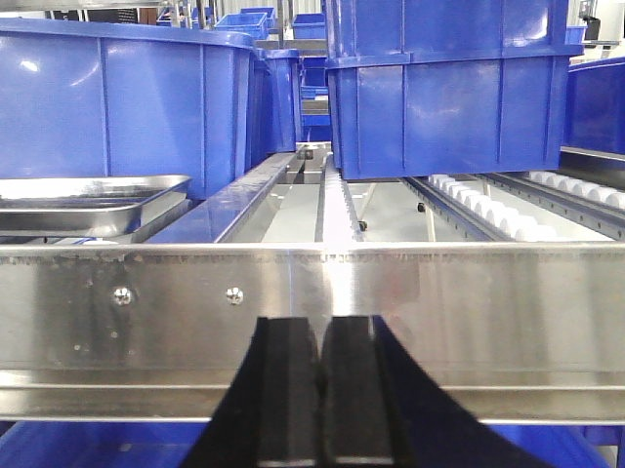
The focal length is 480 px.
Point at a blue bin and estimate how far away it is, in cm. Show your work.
Location: (103, 99)
Edge pixels: (117, 175), (127, 24)
Apparent size = √((127 - 117)² + (175 - 24)²) = 151 px
Physical size ≈ 15.0 cm
Distance = focal length · physical size / apparent size = 480 · 15.0 / 151 = 47.7 cm
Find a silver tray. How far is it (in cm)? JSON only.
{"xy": [101, 216], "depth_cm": 33.9}
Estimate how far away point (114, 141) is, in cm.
50.7
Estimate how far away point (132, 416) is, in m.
0.253
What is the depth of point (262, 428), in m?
0.078
